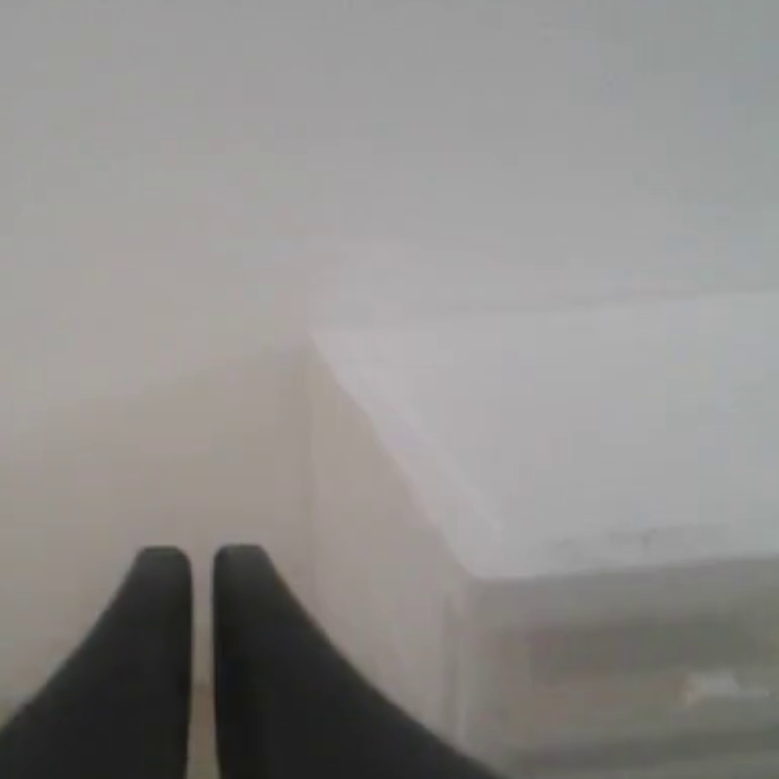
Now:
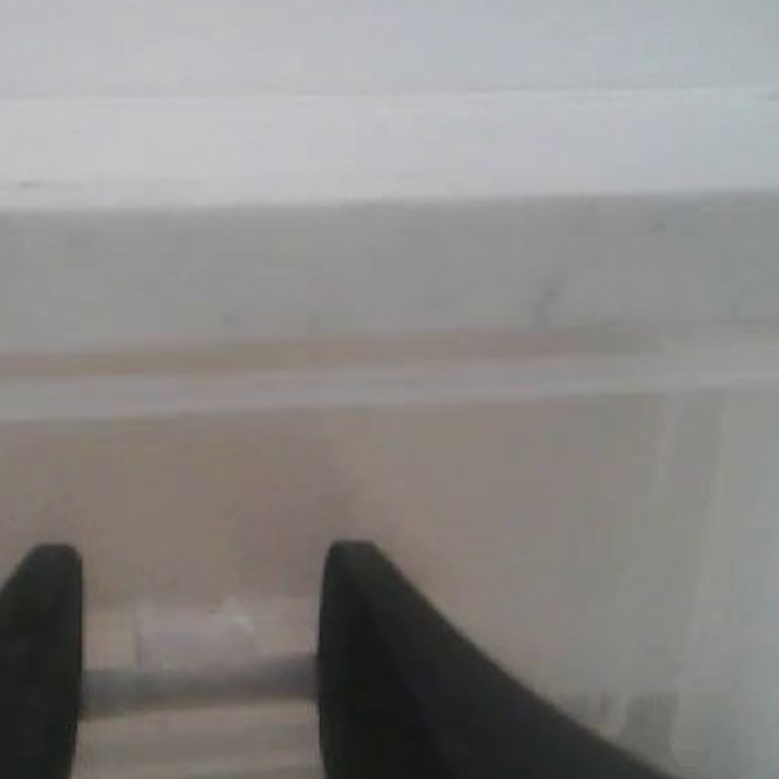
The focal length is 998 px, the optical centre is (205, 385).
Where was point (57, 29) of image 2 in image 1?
[444, 291]
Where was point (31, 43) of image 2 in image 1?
[427, 299]
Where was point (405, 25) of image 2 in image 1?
[661, 275]
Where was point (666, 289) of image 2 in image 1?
out of view
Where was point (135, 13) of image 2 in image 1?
[493, 279]
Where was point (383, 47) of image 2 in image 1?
[645, 288]
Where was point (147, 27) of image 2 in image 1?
[499, 286]
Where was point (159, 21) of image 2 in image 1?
[507, 283]
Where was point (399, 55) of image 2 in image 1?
[655, 292]
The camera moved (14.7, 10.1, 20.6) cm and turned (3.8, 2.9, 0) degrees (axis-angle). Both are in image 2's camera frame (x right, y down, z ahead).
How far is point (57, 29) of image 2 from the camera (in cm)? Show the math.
Same point in image 1: (444, 291)
Lens distortion: small
Corrected for the turn = (444, 291) rotated by (-3.8, -2.9, 0) degrees = (390, 358)
Parallax in x = 390 − 57 = 333 px
Pixels from centre = 390 − 205 = 185 px
Depth = (focal length × move right − pixels from centre × move ahead) / parallax = (998 × 14.7 − 185 × 20.6) / 333 = (14670.6 − 3811) / 333 = 10859.6 / 333 = 32.6 cm
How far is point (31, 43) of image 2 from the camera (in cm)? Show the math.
Same point in image 1: (427, 299)
Lens distortion: small
Corrected for the turn = (427, 299) rotated by (-3.8, -2.9, 0) degrees = (374, 366)
Parallax in x = 374 − 31 = 343 px
Pixels from centre = 374 − 205 = 169 px
Depth = (focal length × move right − pixels from centre × move ahead) / parallax = (998 × 14.7 − 169 × 20.6) / 343 = (14670.6 − 3481.4) / 343 = 11189.2 / 343 = 32.6 cm
